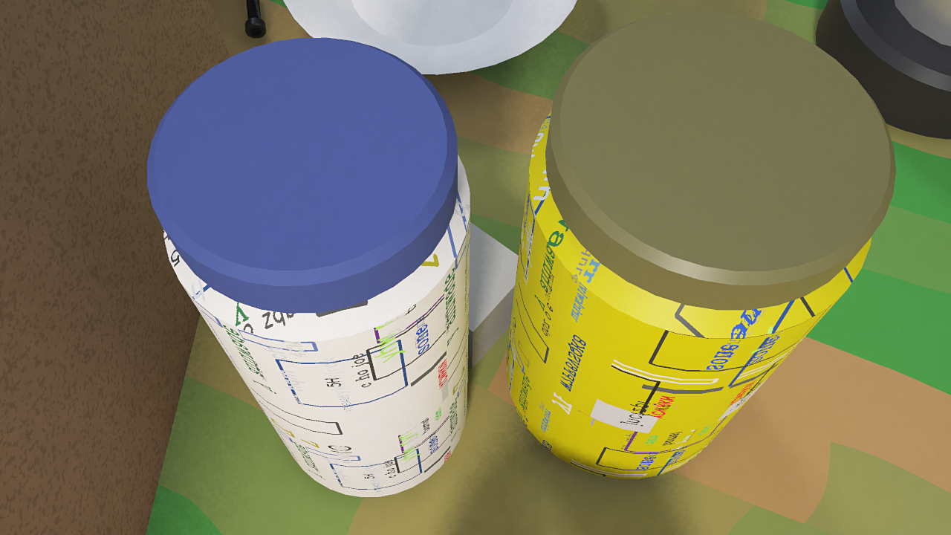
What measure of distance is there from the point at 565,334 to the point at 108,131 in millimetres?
138

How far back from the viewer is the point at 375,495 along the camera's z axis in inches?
10.43

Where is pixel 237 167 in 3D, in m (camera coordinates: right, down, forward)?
(-0.045, -0.019, 0.152)

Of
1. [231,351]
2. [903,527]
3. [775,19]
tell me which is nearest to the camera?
[231,351]

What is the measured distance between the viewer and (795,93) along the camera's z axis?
17.8cm

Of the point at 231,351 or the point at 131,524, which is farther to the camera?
the point at 131,524

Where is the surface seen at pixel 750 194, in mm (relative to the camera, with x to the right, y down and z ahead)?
(56, -15, 165)

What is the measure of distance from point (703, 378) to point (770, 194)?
0.162ft

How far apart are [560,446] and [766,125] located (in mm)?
131

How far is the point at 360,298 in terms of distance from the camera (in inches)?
5.98

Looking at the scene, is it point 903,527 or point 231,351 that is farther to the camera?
point 903,527

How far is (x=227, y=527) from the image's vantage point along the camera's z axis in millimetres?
267

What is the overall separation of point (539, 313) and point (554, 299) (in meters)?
0.017

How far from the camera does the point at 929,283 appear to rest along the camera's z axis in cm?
31.6

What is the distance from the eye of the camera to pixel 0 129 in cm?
17.6

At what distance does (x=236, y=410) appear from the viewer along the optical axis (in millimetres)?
287

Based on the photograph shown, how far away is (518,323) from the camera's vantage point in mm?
238

